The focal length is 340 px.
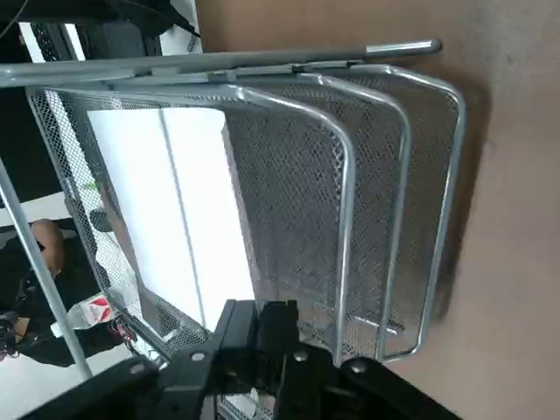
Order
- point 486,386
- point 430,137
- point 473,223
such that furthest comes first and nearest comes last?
1. point 486,386
2. point 473,223
3. point 430,137

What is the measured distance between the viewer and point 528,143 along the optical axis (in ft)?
0.788

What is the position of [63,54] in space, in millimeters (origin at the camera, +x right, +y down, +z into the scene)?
(-453, -329, 693)

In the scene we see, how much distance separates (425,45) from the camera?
0.257 meters

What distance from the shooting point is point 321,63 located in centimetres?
24.1

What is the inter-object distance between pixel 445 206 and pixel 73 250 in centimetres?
167.7

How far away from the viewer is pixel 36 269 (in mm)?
208

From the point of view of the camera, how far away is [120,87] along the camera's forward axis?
0.204m

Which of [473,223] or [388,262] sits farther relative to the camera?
[473,223]

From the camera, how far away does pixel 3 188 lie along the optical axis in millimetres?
185

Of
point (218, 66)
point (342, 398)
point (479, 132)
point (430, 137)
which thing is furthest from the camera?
point (479, 132)

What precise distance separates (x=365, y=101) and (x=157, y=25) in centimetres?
38.1

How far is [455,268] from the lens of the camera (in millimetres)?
311

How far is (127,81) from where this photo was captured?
0.647 ft

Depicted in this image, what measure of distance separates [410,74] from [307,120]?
10.5 centimetres

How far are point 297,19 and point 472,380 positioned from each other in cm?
40.0

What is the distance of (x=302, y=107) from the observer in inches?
5.92

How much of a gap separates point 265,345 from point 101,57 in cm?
67.4

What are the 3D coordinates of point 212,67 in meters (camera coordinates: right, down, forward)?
(-0.044, -0.091, 0.209)

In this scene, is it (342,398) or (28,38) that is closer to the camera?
(342,398)

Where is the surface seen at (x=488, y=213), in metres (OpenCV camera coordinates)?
(0.168, 0.000, 0.275)

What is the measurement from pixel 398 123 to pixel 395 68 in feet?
0.172

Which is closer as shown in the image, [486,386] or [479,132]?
[479,132]
